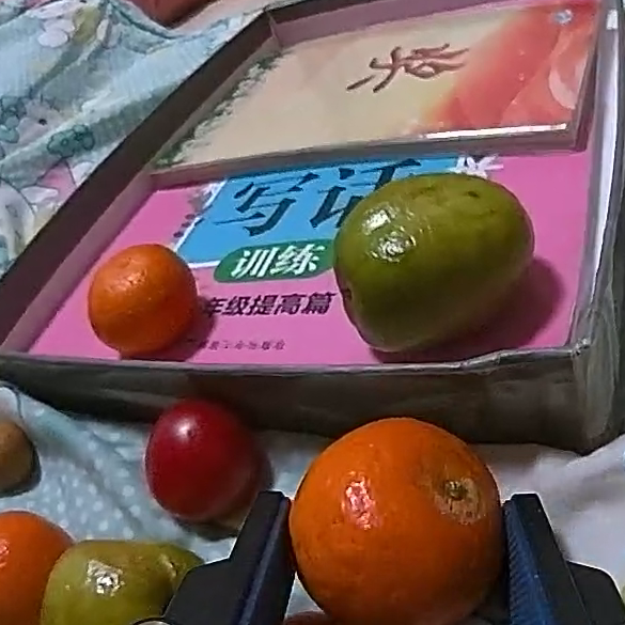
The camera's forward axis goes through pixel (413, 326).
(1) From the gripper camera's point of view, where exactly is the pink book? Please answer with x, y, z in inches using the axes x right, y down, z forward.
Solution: (-1.3, -1.2, 8.9)
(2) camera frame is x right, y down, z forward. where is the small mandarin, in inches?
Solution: (-3.3, -0.5, 7.8)
